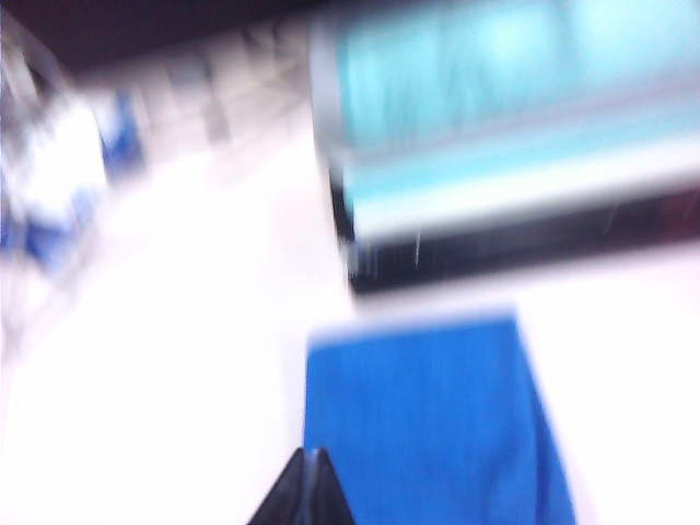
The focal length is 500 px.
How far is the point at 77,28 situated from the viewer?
1.455 ft

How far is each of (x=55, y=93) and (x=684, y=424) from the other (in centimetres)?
67.1

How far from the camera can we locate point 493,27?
356 mm

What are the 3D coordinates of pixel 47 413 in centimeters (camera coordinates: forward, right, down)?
(42.9, -26.6, 13.2)

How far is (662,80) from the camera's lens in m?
0.306

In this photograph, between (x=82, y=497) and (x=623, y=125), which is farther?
(x=82, y=497)

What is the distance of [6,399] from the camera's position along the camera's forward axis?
1.460ft

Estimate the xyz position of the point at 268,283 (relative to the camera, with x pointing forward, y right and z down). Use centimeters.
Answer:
(42.9, -7.6, 2.0)

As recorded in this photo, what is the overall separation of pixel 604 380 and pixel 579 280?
0.239 ft

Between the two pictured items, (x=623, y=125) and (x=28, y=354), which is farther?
(x=28, y=354)

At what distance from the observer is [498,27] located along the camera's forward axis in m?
0.354

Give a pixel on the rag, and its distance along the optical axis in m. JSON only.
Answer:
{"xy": [421, 428], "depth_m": 0.343}

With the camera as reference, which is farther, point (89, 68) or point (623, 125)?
point (89, 68)

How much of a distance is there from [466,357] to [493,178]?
4.99 inches

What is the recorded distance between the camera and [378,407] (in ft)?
1.163

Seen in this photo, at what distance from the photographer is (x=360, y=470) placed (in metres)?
0.341

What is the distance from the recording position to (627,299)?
1.170 ft

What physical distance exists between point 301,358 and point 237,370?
0.054 meters
